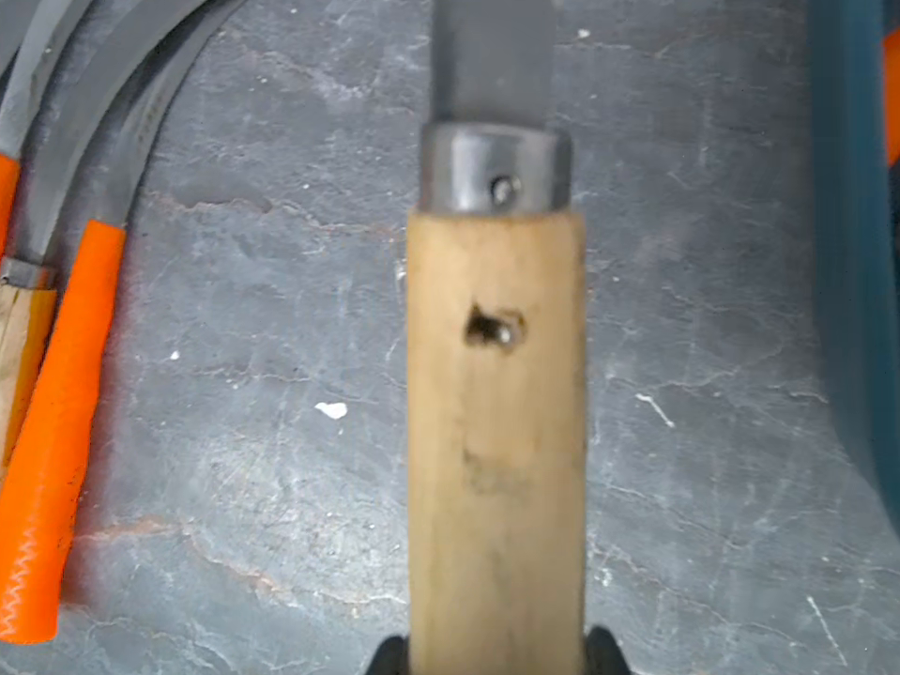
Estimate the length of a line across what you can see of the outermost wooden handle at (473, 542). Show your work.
Real size: about 1.9 cm
Endpoints: (409, 543), (584, 541)
Size in the image = sqrt((584 - 409)^2 + (543 - 541)^2) = 175 px
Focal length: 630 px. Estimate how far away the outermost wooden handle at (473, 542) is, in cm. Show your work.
Distance = focal length * real size / size in the image = 630 * 1.9 / 175 = 6.8 cm
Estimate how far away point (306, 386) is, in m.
0.232
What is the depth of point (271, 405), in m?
0.234
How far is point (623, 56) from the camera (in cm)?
21.8
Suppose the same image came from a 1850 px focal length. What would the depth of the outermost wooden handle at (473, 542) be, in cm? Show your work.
Distance = focal length * real size / size in the image = 1850 * 1.9 / 175 = 20.1 cm
